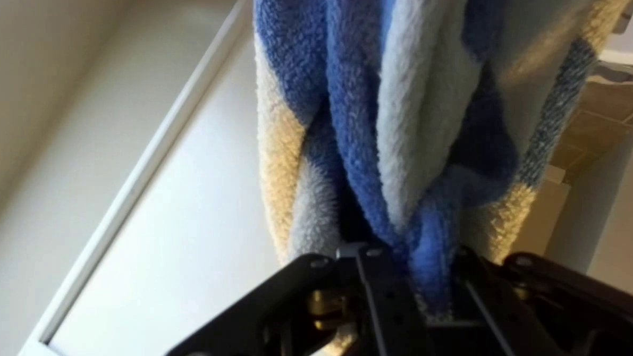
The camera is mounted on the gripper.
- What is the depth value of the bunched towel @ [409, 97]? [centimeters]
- approximately 9.7 centimetres
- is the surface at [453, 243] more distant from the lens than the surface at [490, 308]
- yes
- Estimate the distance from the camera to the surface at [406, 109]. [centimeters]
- approximately 9.9 centimetres
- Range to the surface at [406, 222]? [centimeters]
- approximately 11.4 centimetres
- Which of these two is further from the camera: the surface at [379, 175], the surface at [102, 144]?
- the surface at [102, 144]
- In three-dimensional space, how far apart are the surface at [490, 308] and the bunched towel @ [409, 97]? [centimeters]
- approximately 5.5 centimetres
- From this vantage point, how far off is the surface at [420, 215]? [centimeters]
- approximately 11.4 centimetres
